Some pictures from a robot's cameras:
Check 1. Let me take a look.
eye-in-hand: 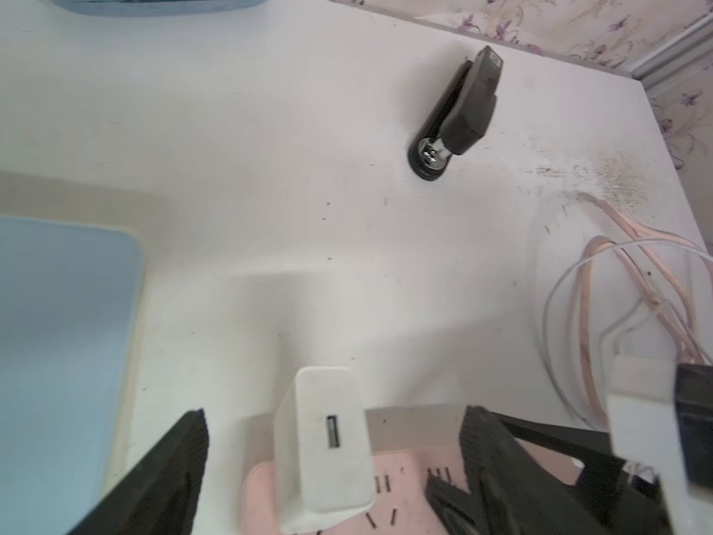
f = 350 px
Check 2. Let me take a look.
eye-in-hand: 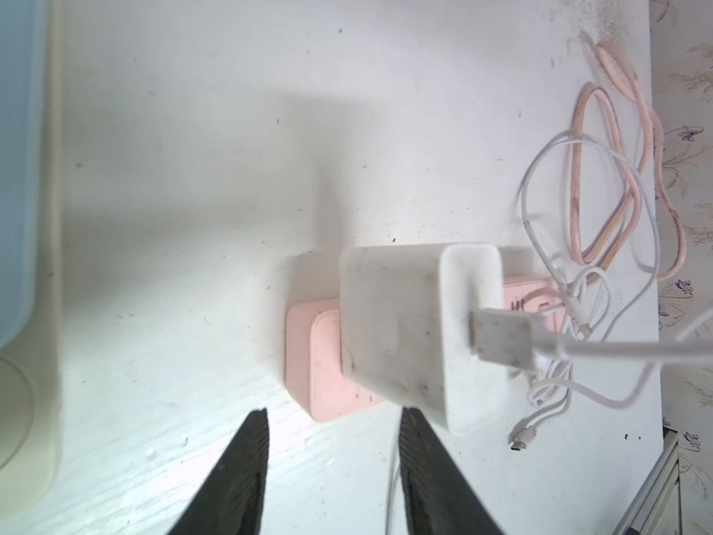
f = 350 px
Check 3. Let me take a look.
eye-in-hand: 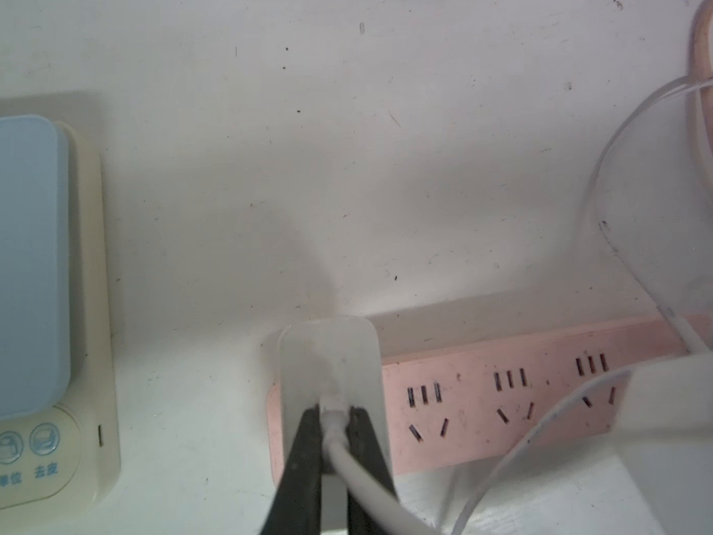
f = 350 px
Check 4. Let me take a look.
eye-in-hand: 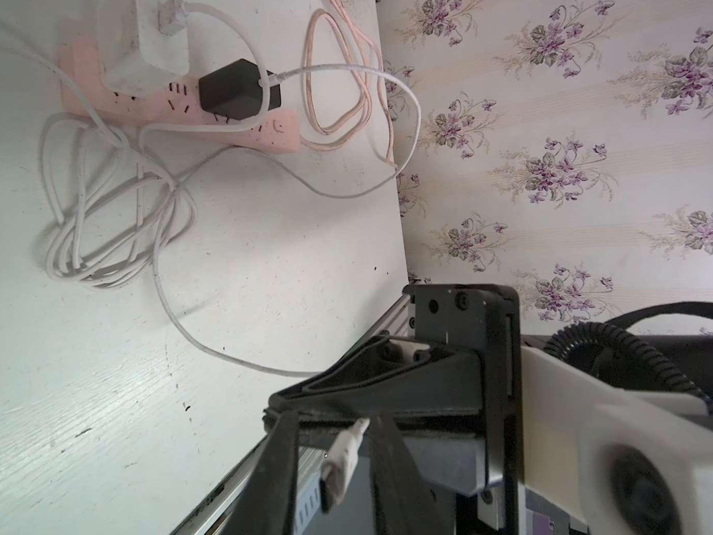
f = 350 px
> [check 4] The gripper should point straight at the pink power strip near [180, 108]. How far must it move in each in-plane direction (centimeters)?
12.7 cm left and 4.4 cm up.
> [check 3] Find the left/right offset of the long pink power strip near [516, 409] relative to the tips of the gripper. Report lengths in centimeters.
My estimate is 8.4 cm right.
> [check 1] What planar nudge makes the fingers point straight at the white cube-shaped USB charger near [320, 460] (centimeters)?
Approximately 0.7 cm left and 5.2 cm down.
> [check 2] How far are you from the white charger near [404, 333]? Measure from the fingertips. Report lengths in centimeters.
It measures 3.4 cm.
